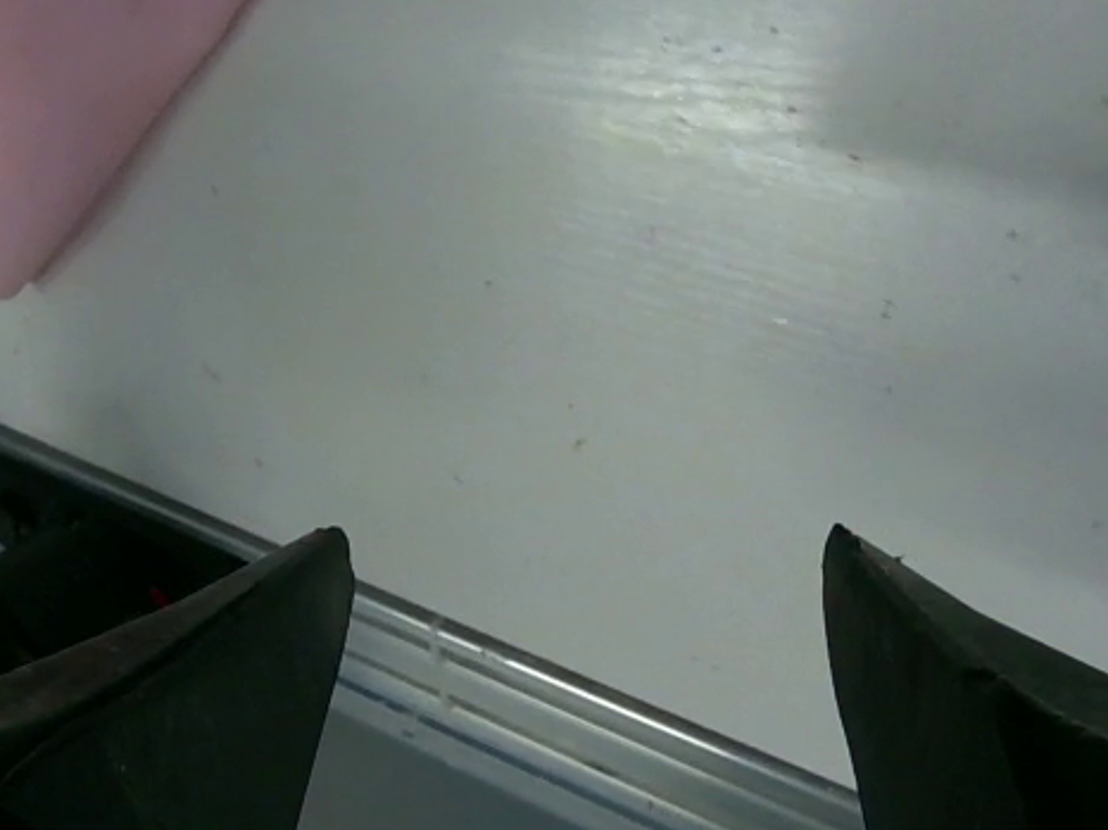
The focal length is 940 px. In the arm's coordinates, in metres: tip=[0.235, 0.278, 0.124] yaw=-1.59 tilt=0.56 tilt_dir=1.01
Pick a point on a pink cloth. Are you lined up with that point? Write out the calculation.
Pink cloth: at (29, 13)
Spot straight below the gripper: (811, 289)
Gap right in the image ≈ -0.269 m
Gap up in the image ≈ 0.044 m
Image right, in the arm's axes = (cos(yaw), sin(yaw)) = (cos(-1.59), sin(-1.59)) = (-0.019, -1.000)
Image up, in the arm's axes = (-sin(yaw), cos(yaw)) = (1.000, -0.019)
Move = gap right · image right + gap up · image up = -0.269 · (-0.019, -1.000) + 0.044 · (1.000, -0.019) = (0.049, 0.268) m
Goal = tip + move = (0.235, 0.278) + (0.049, 0.268) = (0.284, 0.546) m
Length of the move = √(0.049² + 0.268²) = 0.272 m
Lined up (within 0.02 m)? 0.272 ≥ 0.02, so no
